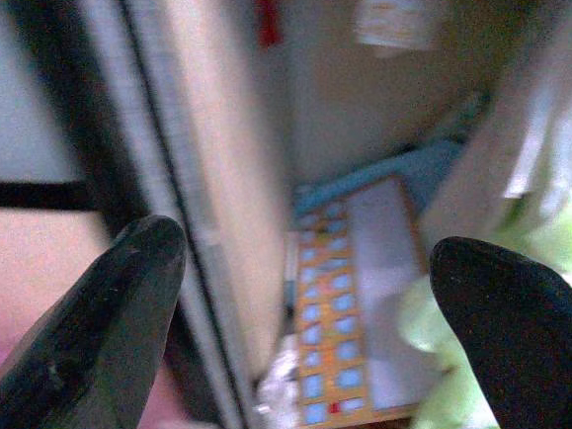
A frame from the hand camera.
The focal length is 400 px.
<question>Tell me whether the patterned board at [348, 332] is closer to the camera than the spot at pixel [63, 321].</question>
<answer>no</answer>
<question>So how far is the spot at pixel [63, 321] from the patterned board at [348, 332]? (in cm) Tell me briefly.</question>
<answer>Just about 52.2 cm.</answer>
<question>Give me the depth of the spot at pixel [532, 332]. (in cm) Tell me briefly.</question>
<answer>Estimated at 6.5 cm.</answer>
<question>Estimate depth: the spot at pixel [498, 356]. (in cm) Tell me briefly.</question>
<answer>Looks like 7.6 cm.</answer>
<question>How far away does the spot at pixel [536, 393] sit from the point where this was shot? (in cm) Answer in a sentence.</question>
<answer>It's roughly 6.6 cm from the lens.</answer>
<question>Find the depth of the spot at pixel [486, 367]. (in cm) Tell me briefly.</question>
<answer>Close to 8.1 cm.</answer>
<question>What is the depth value of the spot at pixel [304, 260]? (in cm) Tell me briefly.</question>
<answer>Looks like 67.4 cm.</answer>
<question>the depth at the spot at pixel [296, 405]? (in cm) Tell me briefly.</question>
<answer>Roughly 52.6 cm.</answer>
